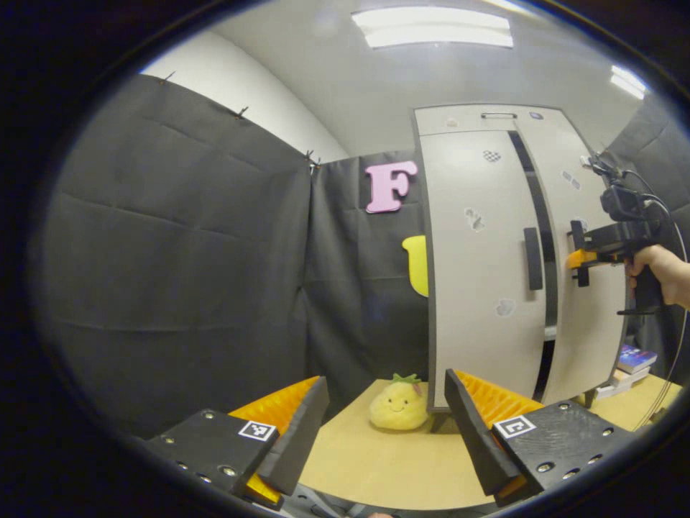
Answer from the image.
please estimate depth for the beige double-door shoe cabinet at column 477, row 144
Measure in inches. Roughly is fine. The camera is 19 in from the beige double-door shoe cabinet at column 477, row 144.
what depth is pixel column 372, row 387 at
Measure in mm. About 893 mm.
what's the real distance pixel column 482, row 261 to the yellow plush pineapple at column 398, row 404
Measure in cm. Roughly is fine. 50 cm or so.
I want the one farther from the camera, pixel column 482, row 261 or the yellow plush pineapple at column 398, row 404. the yellow plush pineapple at column 398, row 404
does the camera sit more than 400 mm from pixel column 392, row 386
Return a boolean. true
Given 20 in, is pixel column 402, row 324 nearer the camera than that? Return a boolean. false
